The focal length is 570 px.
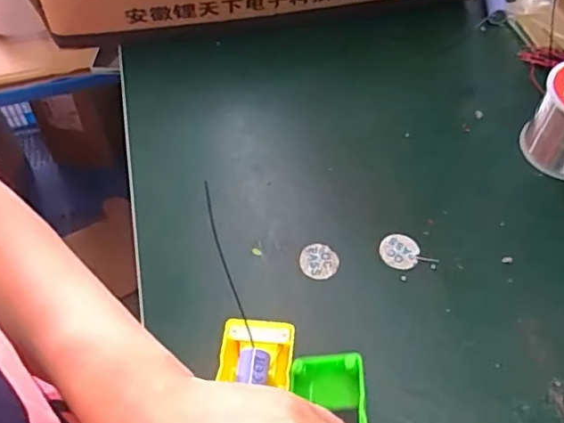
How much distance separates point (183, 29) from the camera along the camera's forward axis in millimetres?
520

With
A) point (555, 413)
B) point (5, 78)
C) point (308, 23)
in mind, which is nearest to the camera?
point (555, 413)

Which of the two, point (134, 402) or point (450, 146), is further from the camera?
point (450, 146)

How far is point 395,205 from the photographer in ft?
1.377

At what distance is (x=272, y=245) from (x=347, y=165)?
0.092 metres

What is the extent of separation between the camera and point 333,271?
394 millimetres

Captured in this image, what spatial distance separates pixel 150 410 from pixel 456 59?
402mm

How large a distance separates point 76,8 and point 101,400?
35.4 centimetres

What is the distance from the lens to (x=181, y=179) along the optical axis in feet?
1.482

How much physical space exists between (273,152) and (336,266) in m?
0.119

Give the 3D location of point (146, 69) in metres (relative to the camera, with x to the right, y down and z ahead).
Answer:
(-0.126, -0.133, 0.516)

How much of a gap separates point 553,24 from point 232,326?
413 millimetres

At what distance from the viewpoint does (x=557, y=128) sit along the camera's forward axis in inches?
16.19

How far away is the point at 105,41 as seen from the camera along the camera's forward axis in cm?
51.7

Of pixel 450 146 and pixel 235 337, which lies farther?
pixel 450 146

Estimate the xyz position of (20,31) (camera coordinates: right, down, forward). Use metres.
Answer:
(-0.389, -0.268, 0.823)

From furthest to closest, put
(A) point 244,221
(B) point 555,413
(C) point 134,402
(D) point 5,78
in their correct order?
(D) point 5,78
(A) point 244,221
(B) point 555,413
(C) point 134,402

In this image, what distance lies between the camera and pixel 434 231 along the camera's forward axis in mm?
407

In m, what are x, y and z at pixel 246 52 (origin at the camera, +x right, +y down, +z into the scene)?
(-0.034, -0.152, 0.525)

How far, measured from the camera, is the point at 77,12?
0.480 m

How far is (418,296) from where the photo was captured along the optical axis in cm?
38.2

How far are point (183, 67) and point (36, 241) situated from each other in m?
0.253

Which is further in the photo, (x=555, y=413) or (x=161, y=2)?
(x=161, y=2)
